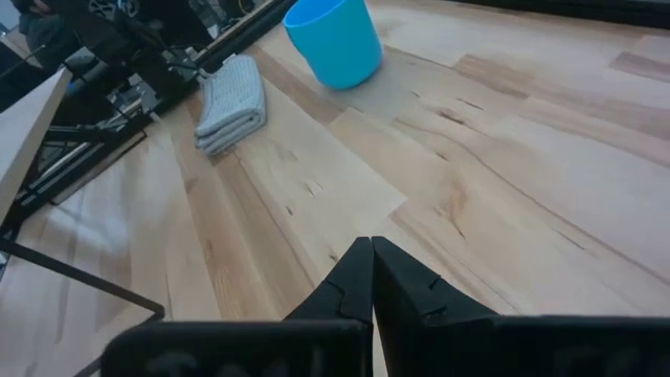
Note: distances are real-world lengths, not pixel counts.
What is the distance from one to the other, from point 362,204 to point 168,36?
34.02 inches

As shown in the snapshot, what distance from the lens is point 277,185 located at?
13.74 inches

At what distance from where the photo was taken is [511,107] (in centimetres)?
27.6

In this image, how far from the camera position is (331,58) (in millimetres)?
359

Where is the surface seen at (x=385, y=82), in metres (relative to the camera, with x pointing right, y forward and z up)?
(0.055, 0.375, 0.120)

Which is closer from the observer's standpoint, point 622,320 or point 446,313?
point 622,320

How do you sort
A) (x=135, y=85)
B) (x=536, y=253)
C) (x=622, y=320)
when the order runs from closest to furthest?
(x=622, y=320) → (x=536, y=253) → (x=135, y=85)

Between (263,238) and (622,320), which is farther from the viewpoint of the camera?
(263,238)

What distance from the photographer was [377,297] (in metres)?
0.09

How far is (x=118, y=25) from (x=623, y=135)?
2.144ft

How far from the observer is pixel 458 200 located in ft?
0.81

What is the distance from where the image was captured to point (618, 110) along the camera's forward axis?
0.23 metres

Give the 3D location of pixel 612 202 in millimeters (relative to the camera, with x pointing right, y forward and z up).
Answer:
(163, 198, -7)

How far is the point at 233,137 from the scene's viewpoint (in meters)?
0.44

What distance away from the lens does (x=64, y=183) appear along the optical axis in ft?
2.00

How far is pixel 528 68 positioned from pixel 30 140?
1.507ft

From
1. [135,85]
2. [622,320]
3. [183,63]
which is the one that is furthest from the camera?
[135,85]

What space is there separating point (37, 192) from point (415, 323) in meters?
0.78

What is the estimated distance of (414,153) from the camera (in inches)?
11.51

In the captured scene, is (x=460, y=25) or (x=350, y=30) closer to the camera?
(x=350, y=30)

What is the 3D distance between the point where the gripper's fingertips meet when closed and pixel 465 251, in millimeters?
135

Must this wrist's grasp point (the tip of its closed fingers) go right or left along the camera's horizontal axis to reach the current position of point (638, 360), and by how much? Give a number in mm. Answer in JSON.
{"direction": "right", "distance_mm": 21}

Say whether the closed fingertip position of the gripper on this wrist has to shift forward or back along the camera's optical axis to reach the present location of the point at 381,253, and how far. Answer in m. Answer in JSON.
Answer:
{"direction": "back", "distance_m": 0.020}

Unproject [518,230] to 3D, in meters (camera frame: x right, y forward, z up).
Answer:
(0.115, 0.213, -0.025)

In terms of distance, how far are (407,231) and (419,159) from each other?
7.0 centimetres

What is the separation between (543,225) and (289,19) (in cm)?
31.9

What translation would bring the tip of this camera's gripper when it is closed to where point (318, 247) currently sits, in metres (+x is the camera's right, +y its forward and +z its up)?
(-0.025, 0.167, -0.028)
